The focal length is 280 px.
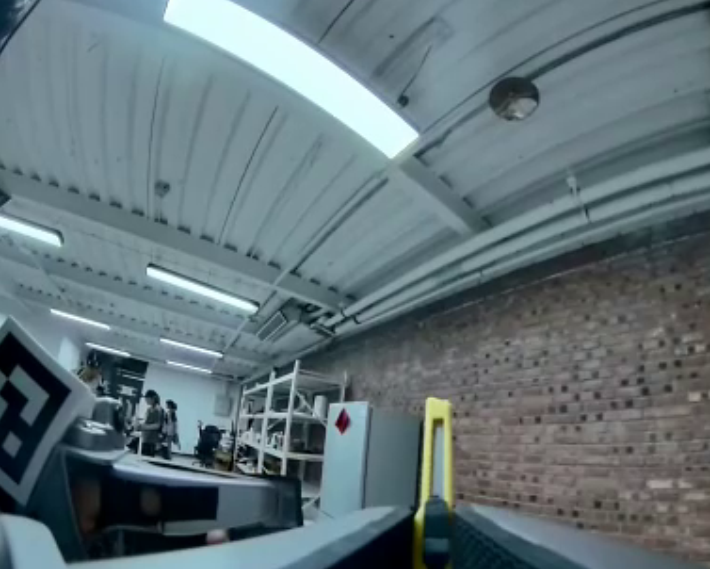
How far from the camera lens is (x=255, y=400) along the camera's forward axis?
15.343 ft

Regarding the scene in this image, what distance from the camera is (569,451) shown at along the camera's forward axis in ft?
3.258

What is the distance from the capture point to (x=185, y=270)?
10.927 feet

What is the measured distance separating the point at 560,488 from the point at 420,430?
3.616 ft

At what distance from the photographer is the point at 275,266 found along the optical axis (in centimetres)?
303.9

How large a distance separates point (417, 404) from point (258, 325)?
3.025 meters

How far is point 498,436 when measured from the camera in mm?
1381

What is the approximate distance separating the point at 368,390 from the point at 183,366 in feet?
13.450

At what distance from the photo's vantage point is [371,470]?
1.538 metres

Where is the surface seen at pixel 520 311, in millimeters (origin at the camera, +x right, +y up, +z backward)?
(1059, -136, -1643)

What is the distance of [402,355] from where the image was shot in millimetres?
2483

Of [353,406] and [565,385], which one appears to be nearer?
[565,385]

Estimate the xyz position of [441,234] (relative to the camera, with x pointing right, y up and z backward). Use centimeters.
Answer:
(65.9, 41.2, -222.5)

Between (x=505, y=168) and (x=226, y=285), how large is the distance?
318.7 cm

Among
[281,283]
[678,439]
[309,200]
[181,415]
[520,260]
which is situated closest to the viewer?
[678,439]

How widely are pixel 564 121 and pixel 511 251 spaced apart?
2.623 ft

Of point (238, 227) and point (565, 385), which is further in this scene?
point (238, 227)

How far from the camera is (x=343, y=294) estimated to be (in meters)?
3.326

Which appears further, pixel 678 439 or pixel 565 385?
pixel 565 385

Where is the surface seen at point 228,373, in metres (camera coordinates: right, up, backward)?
(-2.523, -1.609, -5.454)

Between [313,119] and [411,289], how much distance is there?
135.6cm

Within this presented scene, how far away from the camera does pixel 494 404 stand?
1507 mm

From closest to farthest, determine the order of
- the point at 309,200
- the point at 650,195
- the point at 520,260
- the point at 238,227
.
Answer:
the point at 650,195, the point at 520,260, the point at 309,200, the point at 238,227
